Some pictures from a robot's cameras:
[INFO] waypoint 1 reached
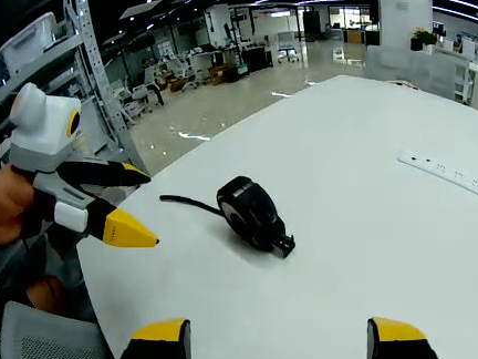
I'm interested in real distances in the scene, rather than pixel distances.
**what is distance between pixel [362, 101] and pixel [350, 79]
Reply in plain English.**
About 287 mm, straight-line.

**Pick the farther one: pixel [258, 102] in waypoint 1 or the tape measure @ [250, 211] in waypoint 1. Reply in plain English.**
That would be pixel [258, 102] in waypoint 1.

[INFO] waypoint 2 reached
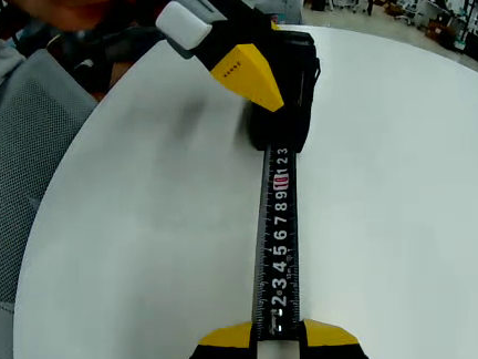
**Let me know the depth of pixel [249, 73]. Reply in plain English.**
125 mm or so.

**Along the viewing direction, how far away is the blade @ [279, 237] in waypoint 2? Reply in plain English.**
Close to 130 mm.

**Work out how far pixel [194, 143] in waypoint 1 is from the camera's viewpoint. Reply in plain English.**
It's 2606 mm away.

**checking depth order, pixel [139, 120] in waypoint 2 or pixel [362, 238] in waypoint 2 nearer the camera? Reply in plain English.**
Pixel [362, 238] in waypoint 2 is closer.

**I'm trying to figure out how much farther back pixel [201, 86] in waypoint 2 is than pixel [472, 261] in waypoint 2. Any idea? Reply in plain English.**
168 mm, approximately.

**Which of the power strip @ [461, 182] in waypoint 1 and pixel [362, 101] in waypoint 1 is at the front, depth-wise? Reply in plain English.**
The power strip @ [461, 182] in waypoint 1 is nearer the lens.

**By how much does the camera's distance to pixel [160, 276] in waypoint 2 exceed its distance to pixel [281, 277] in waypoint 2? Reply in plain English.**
The gap is 27 mm.

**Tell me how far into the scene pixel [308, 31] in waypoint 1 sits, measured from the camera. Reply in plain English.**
It's about 5191 mm away.

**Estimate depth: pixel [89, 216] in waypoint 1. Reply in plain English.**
Roughly 177 mm.

